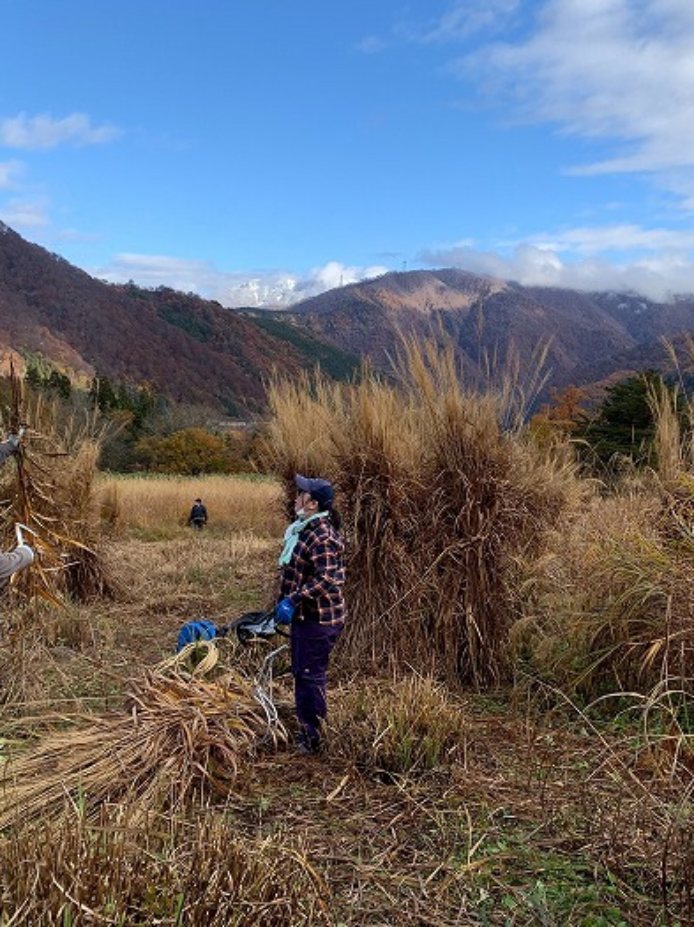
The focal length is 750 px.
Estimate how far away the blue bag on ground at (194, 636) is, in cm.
555.5
